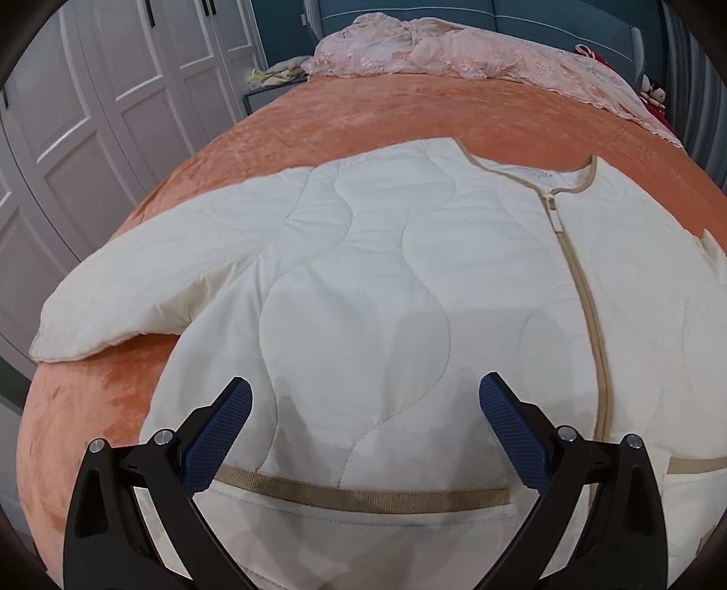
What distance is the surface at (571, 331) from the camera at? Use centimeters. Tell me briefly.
From the lens, the surface at (571, 331) is about 13 cm away.
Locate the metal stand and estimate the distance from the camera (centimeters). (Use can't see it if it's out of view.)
can't see it
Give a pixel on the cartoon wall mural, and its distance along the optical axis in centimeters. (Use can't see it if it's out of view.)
can't see it
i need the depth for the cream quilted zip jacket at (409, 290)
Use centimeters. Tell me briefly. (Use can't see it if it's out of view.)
Looking through the camera, the cream quilted zip jacket at (409, 290) is about 16 cm away.
